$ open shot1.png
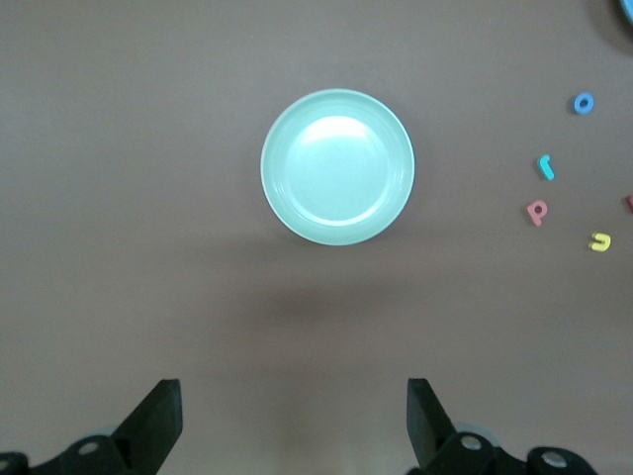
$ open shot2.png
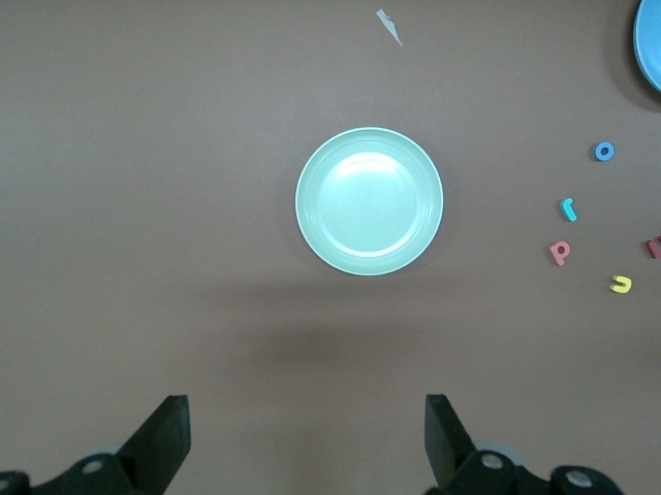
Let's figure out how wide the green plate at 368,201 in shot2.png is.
20.0 cm
